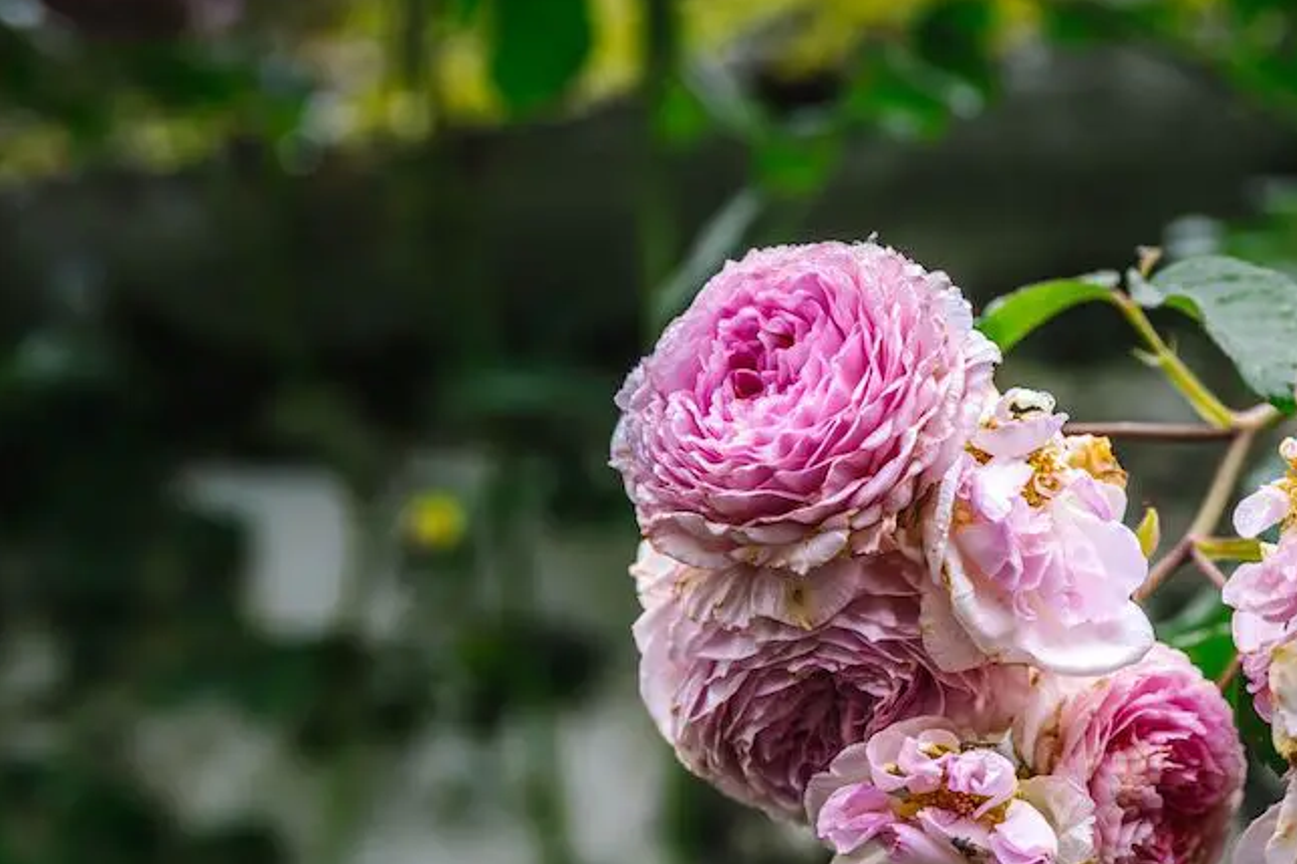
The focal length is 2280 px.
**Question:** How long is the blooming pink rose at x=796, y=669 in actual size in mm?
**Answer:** 69mm.

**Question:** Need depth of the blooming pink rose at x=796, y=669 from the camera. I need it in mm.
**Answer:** 397mm.

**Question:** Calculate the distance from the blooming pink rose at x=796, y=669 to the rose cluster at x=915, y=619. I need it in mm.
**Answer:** 22mm.

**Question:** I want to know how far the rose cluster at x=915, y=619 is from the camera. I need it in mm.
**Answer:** 396mm.

